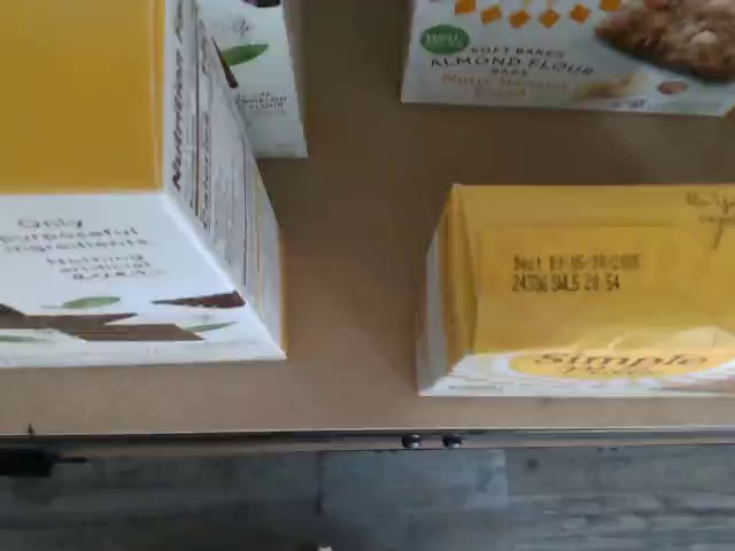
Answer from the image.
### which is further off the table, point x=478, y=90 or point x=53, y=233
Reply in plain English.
Point x=53, y=233 is higher.

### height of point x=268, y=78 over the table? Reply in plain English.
It's 0.08 m up.

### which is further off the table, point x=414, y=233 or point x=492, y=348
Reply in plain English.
Point x=492, y=348 is higher.

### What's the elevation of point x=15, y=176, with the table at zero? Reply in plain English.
It's 0.19 m up.

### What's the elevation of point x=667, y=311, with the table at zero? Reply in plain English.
It's 0.13 m up.

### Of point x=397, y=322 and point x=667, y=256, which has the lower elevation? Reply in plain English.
Point x=397, y=322 is lower.

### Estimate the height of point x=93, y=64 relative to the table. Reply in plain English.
It's 0.19 m up.

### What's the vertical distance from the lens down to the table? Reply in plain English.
The camera is at 0.29 m.

